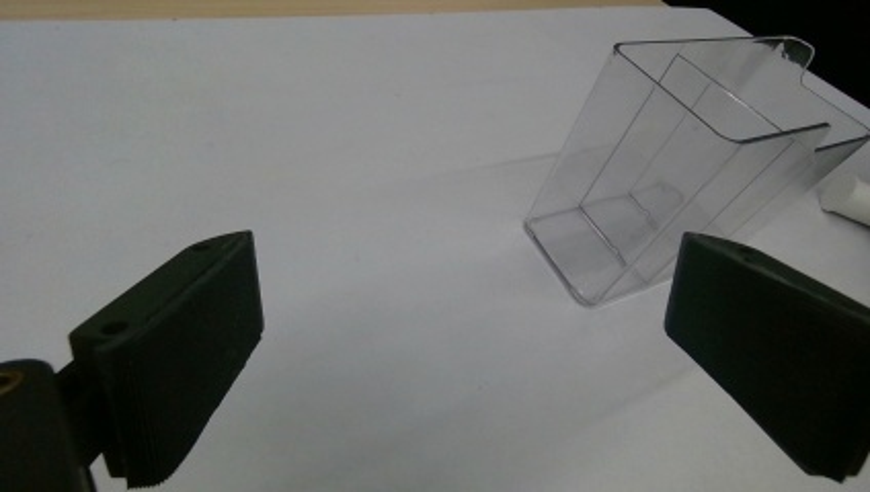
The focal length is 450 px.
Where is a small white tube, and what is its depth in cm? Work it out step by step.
Position in the image: (844, 199)
Edge pixels: (843, 214), (856, 177)
Apparent size = √((856 - 843)² + (214 - 177)²) = 39 px
Real size ≈ 2.5 cm
Distance from the camera = focal length · real size / apparent size = 450 · 2.5 / 39 = 28.8 cm
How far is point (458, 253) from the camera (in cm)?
22.1
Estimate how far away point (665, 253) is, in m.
0.20
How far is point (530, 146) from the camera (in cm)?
28.9
